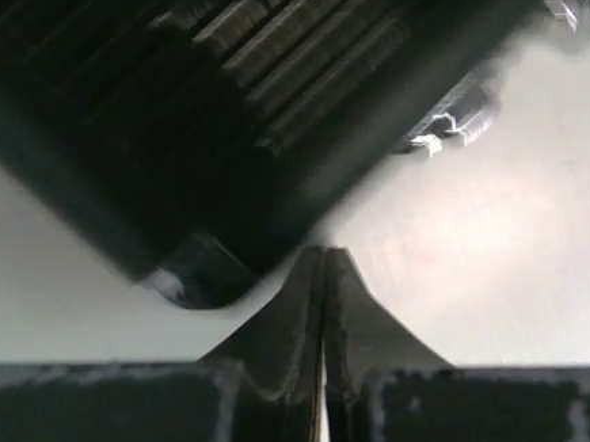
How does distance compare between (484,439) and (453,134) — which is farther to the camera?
(453,134)

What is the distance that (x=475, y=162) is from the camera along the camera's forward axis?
160mm

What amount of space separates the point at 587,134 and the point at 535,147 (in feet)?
0.06

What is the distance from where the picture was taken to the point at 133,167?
12.7cm

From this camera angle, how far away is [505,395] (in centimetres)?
3.3

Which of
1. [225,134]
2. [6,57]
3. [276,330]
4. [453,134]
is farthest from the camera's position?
[453,134]

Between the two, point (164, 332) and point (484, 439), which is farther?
point (164, 332)

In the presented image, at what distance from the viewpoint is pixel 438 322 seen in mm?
169

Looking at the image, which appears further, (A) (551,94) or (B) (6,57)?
(A) (551,94)

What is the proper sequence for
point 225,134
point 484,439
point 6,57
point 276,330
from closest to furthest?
point 484,439
point 276,330
point 6,57
point 225,134

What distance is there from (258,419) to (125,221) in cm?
8.9

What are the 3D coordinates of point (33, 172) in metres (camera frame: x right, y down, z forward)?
(-0.052, -0.010, 0.119)

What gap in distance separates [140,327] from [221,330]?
20 mm

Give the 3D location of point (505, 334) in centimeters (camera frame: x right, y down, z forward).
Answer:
(6.4, 3.4, 17.4)

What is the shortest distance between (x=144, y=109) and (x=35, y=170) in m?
0.03

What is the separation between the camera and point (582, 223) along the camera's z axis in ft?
0.56

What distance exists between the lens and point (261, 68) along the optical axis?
0.451ft

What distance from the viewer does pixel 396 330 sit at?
92mm

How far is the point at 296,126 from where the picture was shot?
14.1 cm

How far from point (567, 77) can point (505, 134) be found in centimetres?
2.5

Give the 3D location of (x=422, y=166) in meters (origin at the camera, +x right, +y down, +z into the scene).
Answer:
(0.035, -0.015, 0.157)

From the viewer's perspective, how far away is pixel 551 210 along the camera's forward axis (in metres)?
0.17
